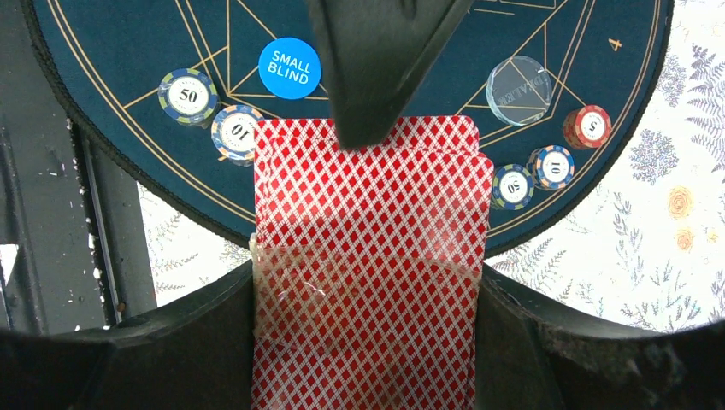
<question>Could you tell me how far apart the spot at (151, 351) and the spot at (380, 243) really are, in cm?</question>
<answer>~6.0 centimetres</answer>
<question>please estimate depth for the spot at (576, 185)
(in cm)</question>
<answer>~36.1 centimetres</answer>
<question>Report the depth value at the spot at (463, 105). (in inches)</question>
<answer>~13.2 inches</answer>
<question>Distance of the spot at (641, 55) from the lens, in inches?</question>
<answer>~14.7 inches</answer>
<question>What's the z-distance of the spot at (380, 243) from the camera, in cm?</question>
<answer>~10.4 centimetres</answer>
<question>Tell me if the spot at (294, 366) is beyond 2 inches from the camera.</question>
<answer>Yes</answer>
